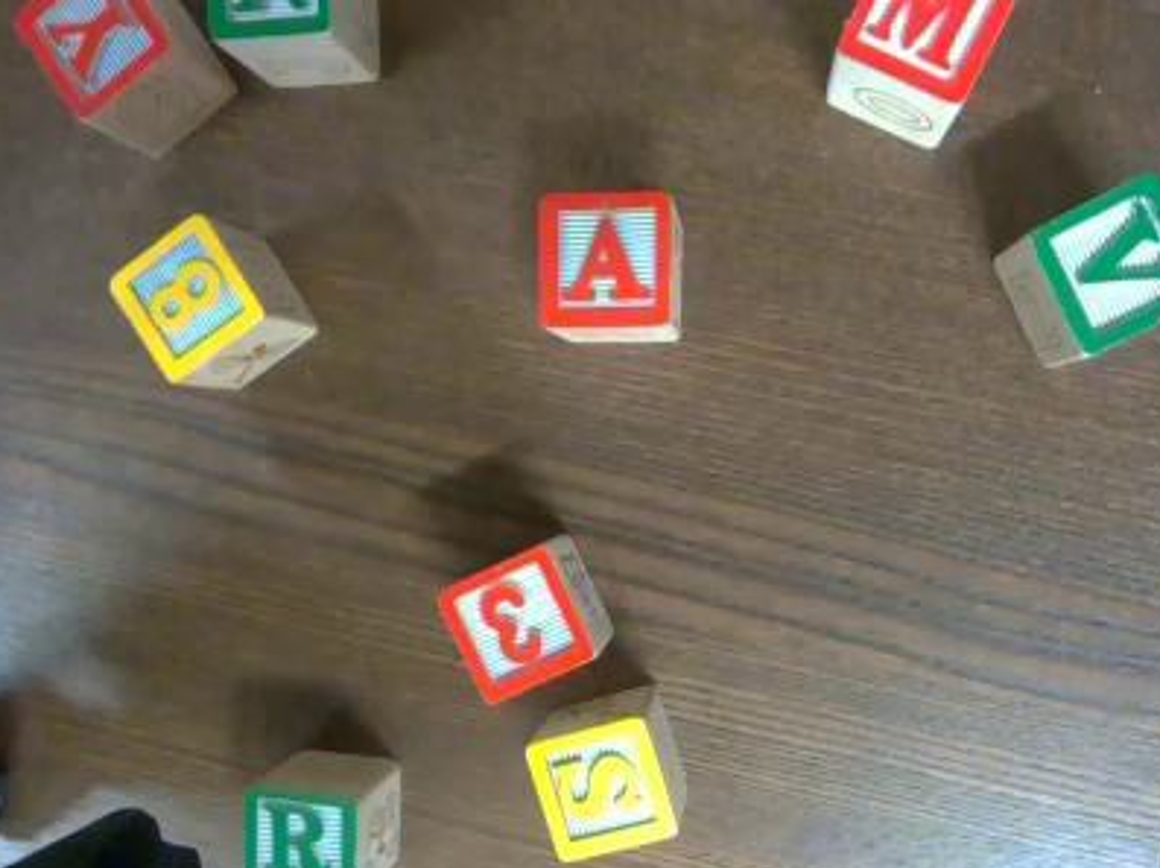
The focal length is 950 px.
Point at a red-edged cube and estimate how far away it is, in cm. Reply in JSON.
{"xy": [527, 615], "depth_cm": 22.5}
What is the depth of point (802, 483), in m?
0.244
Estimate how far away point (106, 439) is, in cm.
26.7
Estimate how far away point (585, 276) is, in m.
0.216
